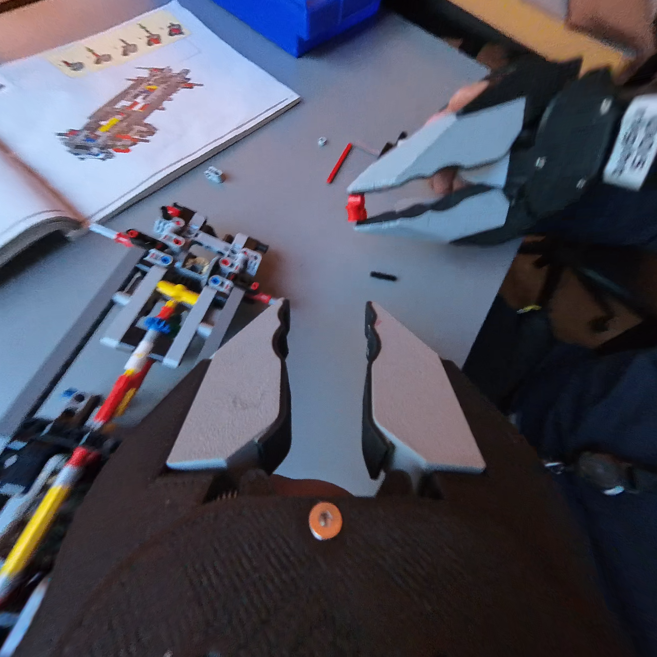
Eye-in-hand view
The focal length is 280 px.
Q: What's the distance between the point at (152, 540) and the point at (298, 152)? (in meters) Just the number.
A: 0.327
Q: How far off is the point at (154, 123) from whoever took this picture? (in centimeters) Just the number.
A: 26.4
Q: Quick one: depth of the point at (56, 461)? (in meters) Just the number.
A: 0.139
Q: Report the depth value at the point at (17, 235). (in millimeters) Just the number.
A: 191
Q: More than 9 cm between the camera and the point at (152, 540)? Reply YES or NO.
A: NO
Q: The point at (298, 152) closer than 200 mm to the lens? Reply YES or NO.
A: NO
